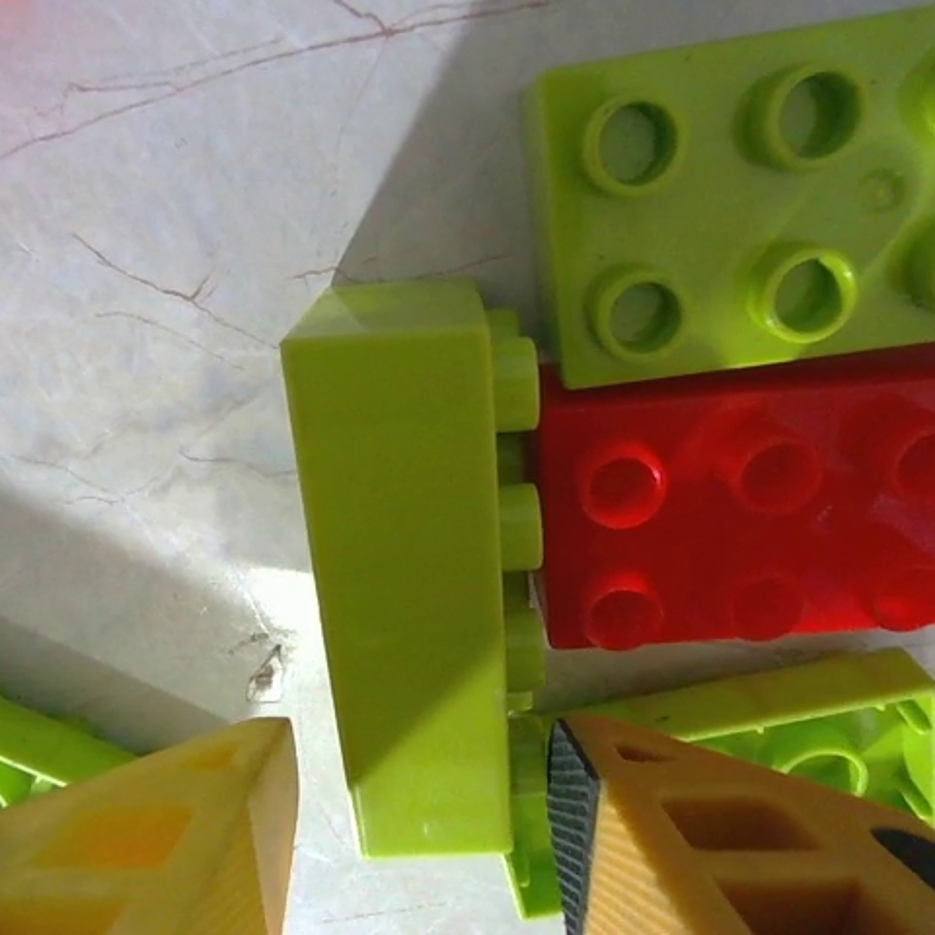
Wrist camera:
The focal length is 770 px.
If the photo were cut along a vertical line running between the red brick at 772,517 and the lime brick at 411,565, which piece would hold the lime brick at 411,565, the right or left one?
left

If the aim is to nudge the lime brick at 411,565 so it ends up further from the red brick at 772,517, should the gripper contact the lime brick at 411,565 on its right or left side from the camera's perspective?
right

